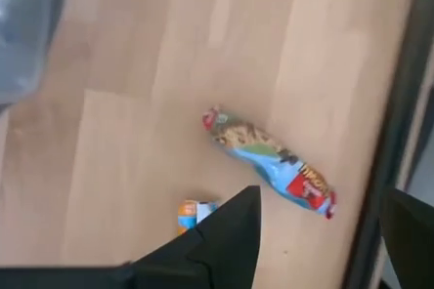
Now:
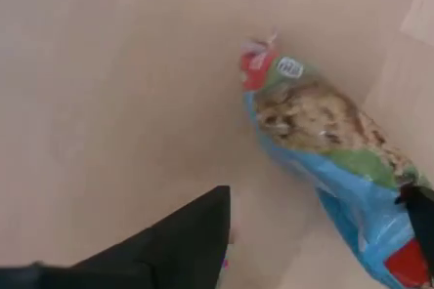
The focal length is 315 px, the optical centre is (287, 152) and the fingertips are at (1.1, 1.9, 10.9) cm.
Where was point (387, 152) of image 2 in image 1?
[270, 143]
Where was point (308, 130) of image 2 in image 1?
[232, 141]
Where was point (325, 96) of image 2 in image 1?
[237, 126]
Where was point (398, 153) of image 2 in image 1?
[275, 143]
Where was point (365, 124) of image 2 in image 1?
[257, 134]
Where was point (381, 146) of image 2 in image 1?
[266, 141]
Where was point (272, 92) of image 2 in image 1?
[217, 130]
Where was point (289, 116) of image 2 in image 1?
[224, 137]
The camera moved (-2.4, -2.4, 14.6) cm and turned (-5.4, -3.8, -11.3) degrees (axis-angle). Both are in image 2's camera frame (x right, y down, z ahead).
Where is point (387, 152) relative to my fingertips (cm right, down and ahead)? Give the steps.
Same point in image 1: (270, 143)
Lens distortion: small
Corrected for the turn = (270, 143) rotated by (5.4, 3.8, 11.3) degrees = (296, 112)
Shift in x = 296 − 387 = -91 px
Pixels from centre = 296 − 287 = 9 px
Depth = (focal length × move right − pixels from centre × move ahead) / shift = (315 × (-2.4) − 9 × 14.6) / (-91) = (-756 − 131.4) / (-91) = -887.4 / (-91) = 9.8 cm
Right of the camera = (x − centre x) × depth / focal length = (387 − 287) × 9.8 / 315 = 3.1 cm
Down from the camera = (y − centre y) × depth / focal length = (152 − 152) × 9.8 / 315 = 0.0 cm
From the fingertips = (right, down, depth) − fingertips = (3.1, 0.0, 9.8) − (1.1, 1.9, 10.9) = (2.0, -1.9, -1.1) cm
Between the fingers? no
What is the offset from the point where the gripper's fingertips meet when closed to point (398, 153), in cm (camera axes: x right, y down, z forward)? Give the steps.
Same point in image 1: (275, 143)
Lens distortion: small
Corrected for the turn = (275, 143) rotated by (5.4, 3.8, 11.3) degrees = (301, 113)
Shift in x = 301 − 398 = -97 px
Pixels from centre = 301 − 287 = 14 px
Depth = (focal length × move right − pixels from centre × move ahead) / shift = (315 × (-2.4) − 14 × 14.6) / (-97) = (-756 − 204.4) / (-97) = -960.4 / (-97) = 9.9 cm
Right of the camera = (x − centre x) × depth / focal length = (398 − 287) × 9.9 / 315 = 3.5 cm
Down from the camera = (y − centre y) × depth / focal length = (153 − 152) × 9.9 / 315 = 0.0 cm
From the fingertips = (right, down, depth) − fingertips = (3.5, 0.0, 9.9) − (1.1, 1.9, 10.9) = (2.4, -1.9, -1.0) cm
Between the fingers? no
